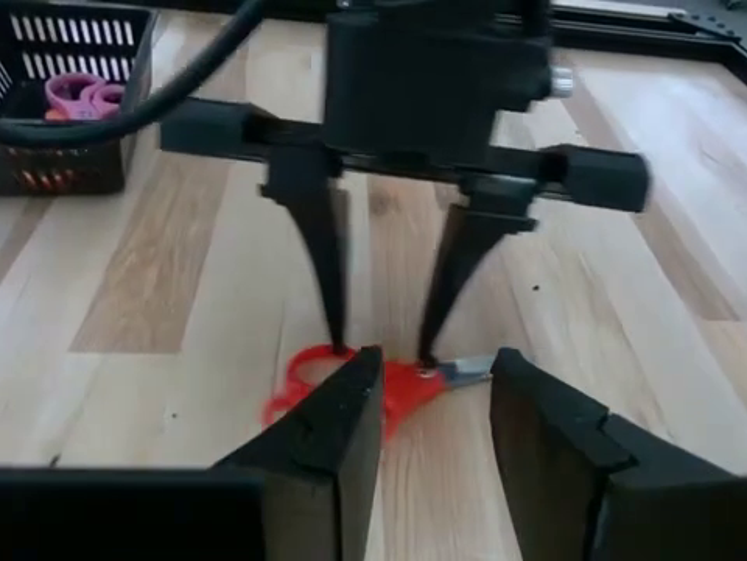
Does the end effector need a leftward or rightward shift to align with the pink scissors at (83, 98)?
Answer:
left
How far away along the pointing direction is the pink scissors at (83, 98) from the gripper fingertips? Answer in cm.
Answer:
25.9 cm
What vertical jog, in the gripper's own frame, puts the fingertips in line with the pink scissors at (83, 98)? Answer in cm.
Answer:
up: 5.3 cm
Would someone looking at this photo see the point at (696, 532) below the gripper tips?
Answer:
yes
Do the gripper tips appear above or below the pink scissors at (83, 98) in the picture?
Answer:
below
